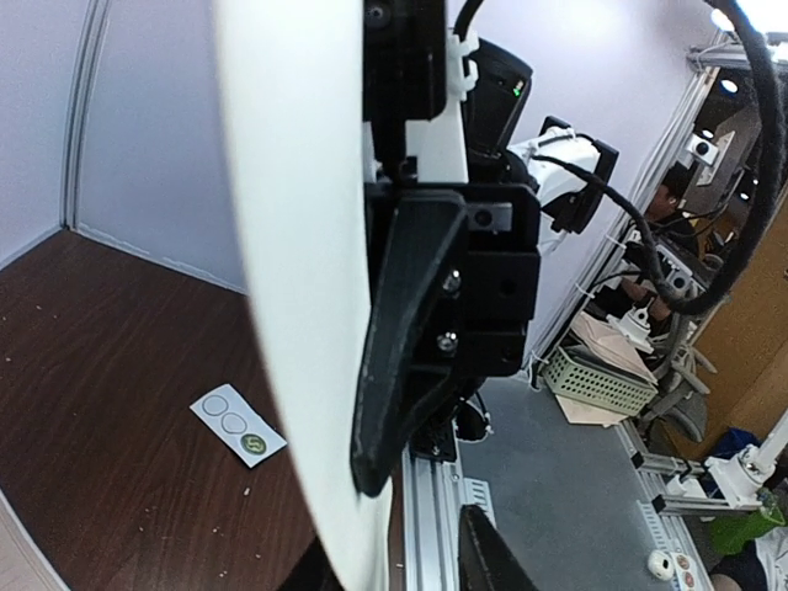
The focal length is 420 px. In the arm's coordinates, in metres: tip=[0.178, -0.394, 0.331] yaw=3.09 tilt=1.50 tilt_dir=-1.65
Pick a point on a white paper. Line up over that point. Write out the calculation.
White paper: at (223, 409)
Spot straight below the gripper: below the image
Gap right in the image ≈ -0.124 m
Gap up in the image ≈ 0.292 m
Image right, in the arm's axes = (cos(yaw), sin(yaw)) = (cos(3.09), sin(3.09)) = (-0.999, 0.052)
Image up, in the arm's axes = (-sin(yaw), cos(yaw)) = (-0.052, -0.999)
Move = gap right × image right + gap up × image up = -0.124 × (-0.999, 0.052) + 0.292 × (-0.052, -0.999) = (0.109, -0.298) m
New position = tip + move = (0.178, -0.394) + (0.109, -0.298) = (0.287, -0.692) m
Length of the move = √(0.109² + (-0.298)²) = 0.317 m
Already lined up (within 0.02 m)? 0.317 ≥ 0.02, so no
